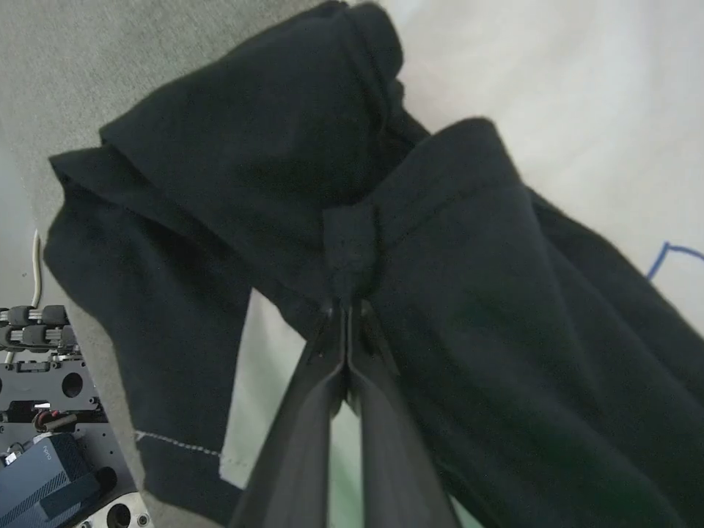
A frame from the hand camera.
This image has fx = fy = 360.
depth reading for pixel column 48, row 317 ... 14.0 inches
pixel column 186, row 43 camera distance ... 6.2 inches
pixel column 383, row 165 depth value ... 5.1 inches
